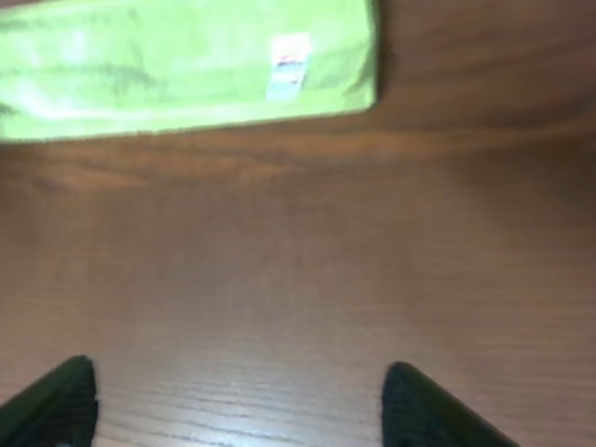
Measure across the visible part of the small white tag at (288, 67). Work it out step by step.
True size ≈ 3.7 cm
Opposite edges: (285, 100), (292, 34)
Size in pixels = √((292 - 285)² + (100 - 34)²) = 66 px
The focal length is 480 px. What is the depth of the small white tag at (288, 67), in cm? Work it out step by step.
Depth = focal length · true size / size in pixels = 480 · 3.7 / 66 = 26.9 cm
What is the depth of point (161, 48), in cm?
30.6
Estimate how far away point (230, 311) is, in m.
0.28
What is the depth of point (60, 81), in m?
0.33
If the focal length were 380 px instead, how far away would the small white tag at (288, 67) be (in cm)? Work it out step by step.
Depth = focal length · true size / size in pixels = 380 · 3.7 / 66 = 21.3 cm
